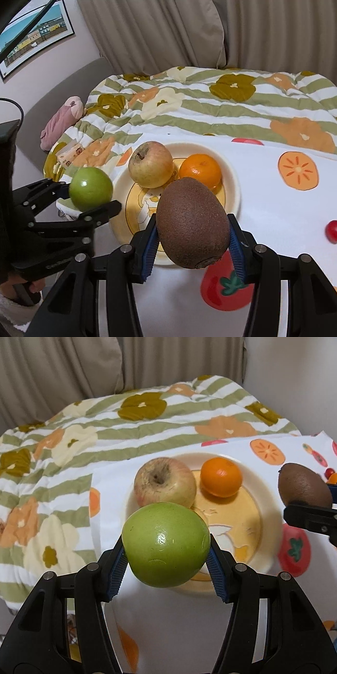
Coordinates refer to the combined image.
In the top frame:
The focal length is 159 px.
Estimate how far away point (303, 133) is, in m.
0.488
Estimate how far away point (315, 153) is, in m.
0.253
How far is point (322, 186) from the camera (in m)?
0.201
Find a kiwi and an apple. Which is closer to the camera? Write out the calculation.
Kiwi: pixel (192, 223), depth: about 9.3 cm
Apple: pixel (151, 167), depth: about 21.2 cm
Comparison: 9.3 < 21.2
Closer to the camera: kiwi
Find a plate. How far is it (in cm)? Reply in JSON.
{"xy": [232, 181], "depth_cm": 20.7}
